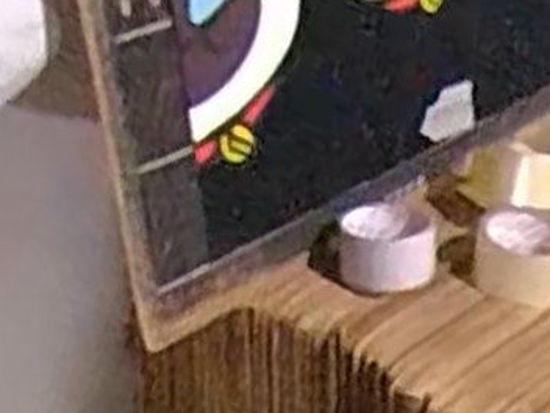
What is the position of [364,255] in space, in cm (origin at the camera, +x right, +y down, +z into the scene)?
(7.8, 4.3, 108.9)

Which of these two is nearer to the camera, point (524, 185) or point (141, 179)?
point (141, 179)

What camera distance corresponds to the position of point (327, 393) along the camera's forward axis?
41.83 inches

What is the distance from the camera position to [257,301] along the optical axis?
107.9 centimetres

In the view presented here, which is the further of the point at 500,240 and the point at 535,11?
the point at 535,11

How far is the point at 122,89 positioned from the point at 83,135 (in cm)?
28.4

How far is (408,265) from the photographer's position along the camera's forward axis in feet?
3.51

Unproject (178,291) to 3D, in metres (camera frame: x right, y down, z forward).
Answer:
(-0.076, 0.068, 1.002)

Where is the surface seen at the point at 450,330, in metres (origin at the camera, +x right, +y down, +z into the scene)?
(0.146, 0.104, 1.033)

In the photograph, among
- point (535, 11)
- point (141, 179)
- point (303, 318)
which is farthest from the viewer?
point (535, 11)

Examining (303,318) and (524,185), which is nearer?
(303,318)

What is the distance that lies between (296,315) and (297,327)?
1.1cm

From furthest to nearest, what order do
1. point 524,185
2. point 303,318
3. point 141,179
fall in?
1. point 524,185
2. point 303,318
3. point 141,179

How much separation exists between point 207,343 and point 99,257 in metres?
0.20

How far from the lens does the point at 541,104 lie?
1349 mm

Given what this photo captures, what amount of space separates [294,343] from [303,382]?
0.04 meters

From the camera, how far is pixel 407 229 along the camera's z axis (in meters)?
1.09

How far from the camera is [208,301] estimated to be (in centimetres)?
104.2

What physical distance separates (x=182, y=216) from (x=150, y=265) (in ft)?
0.15

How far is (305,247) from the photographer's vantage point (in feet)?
3.66

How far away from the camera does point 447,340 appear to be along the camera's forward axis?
1022 millimetres

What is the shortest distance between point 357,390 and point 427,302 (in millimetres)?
106

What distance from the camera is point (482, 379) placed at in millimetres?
972
